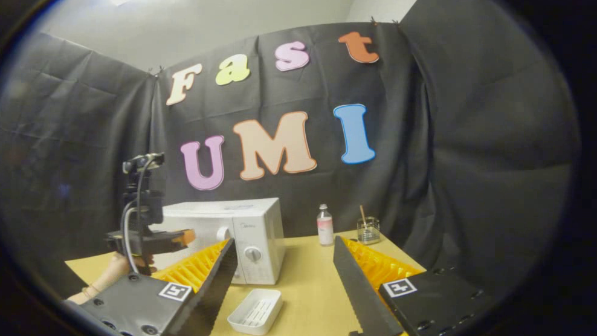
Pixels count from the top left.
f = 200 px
<question>Checking: how far is the spot at pixel (221, 19) from my camera right now?</question>
<answer>About 105.7 centimetres.</answer>
<question>Locate the oven and estimate the distance from the camera (centimetres).</question>
<answer>(262, 237), 42.8 centimetres</answer>
<question>Are the camera and the small bottle less than 32 centimetres apart?</question>
<answer>no</answer>
<question>The worktop at (306, 300) and the spot at pixel (219, 109): which one is nearer to the camera?</question>
<answer>The worktop at (306, 300) is closer.</answer>
<question>Tell me the distance from the viewpoint to the spot at pixel (283, 89).</question>
<answer>I'd estimate 92.0 centimetres.</answer>
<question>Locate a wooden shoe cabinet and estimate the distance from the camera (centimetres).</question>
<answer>I can't find the wooden shoe cabinet in this picture.</answer>
